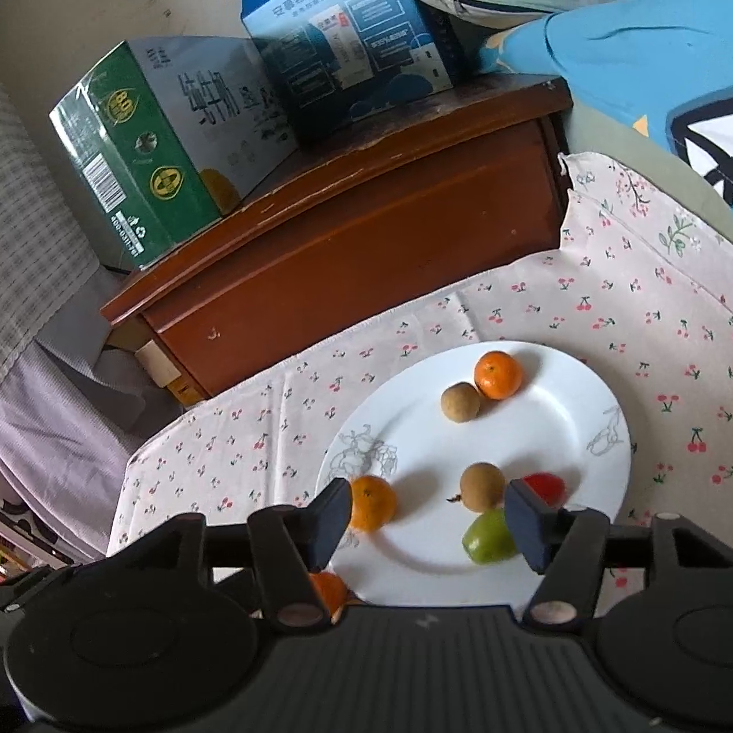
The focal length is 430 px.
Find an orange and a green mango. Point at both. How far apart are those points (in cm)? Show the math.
Orange: pixel (497, 372), depth ≈ 28.3 cm
Green mango: pixel (488, 542), depth ≈ 20.5 cm
Difference in the image plane ≈ 8.9 cm
Depth difference = 28.3 − 20.5 = 7.8 cm
Total distance = √(difference in the image plane² + depth difference²) = √(8.9² + 7.8²) = 11.8 cm
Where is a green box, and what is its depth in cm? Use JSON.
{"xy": [173, 127], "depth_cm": 26.1}
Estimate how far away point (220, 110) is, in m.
0.34
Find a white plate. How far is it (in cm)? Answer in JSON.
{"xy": [565, 425], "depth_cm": 26.2}
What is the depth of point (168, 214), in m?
0.31
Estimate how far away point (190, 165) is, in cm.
28.5
